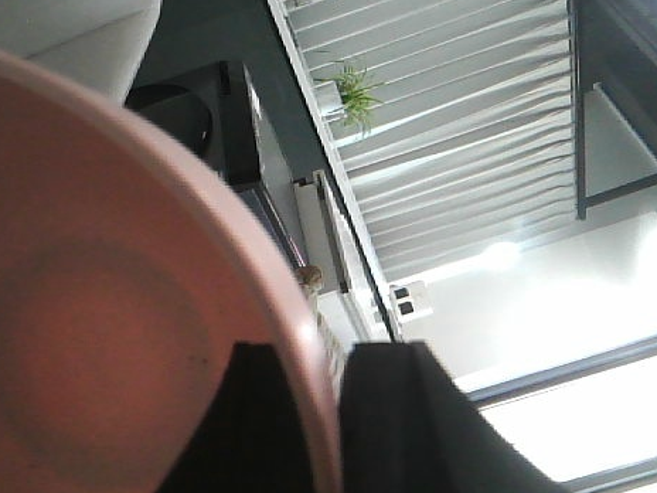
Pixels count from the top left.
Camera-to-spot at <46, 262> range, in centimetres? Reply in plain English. Approximately 15.6 centimeters.
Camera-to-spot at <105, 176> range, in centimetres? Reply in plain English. Approximately 13.5 centimeters.
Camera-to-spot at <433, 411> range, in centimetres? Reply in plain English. Approximately 8.9 centimeters.
